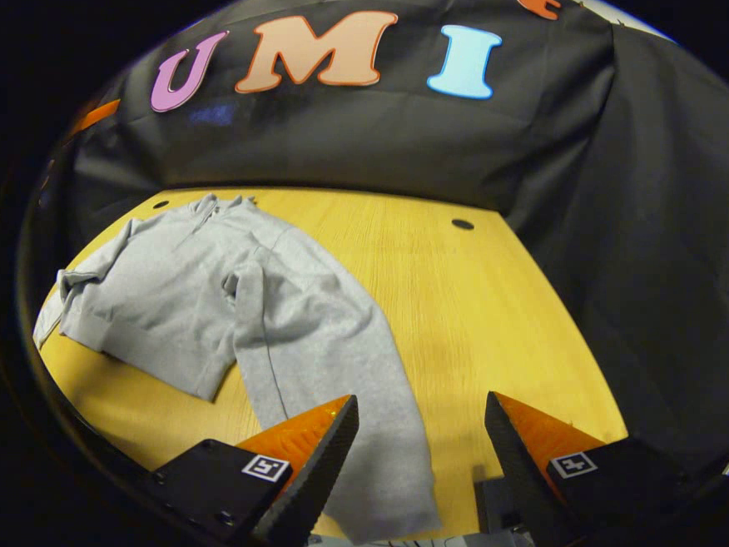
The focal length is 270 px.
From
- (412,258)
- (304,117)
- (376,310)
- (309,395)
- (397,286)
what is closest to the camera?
(309,395)

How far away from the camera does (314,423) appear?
0.107 metres

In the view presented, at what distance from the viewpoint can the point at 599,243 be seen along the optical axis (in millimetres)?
518

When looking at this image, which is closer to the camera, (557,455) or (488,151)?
(557,455)

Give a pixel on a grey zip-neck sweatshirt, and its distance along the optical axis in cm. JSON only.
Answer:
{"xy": [220, 289], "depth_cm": 33.9}

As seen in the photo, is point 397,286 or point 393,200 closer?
point 397,286

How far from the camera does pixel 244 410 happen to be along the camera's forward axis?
21.1cm

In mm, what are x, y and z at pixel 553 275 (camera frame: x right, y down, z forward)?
(605, 2, 706)

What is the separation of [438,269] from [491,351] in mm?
193

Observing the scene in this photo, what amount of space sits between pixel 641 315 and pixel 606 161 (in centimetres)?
49.0

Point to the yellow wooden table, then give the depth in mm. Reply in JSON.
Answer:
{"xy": [470, 314], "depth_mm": 342}

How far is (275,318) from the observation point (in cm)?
26.9

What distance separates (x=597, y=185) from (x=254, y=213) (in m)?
0.890

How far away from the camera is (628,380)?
0.373 m

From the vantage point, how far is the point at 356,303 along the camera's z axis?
0.307 metres

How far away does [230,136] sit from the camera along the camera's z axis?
60.0 cm

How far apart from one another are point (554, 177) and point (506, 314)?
56.2 centimetres

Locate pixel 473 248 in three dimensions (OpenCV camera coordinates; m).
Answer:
(0.216, -0.059, 0.505)

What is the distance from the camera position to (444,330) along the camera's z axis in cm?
31.6
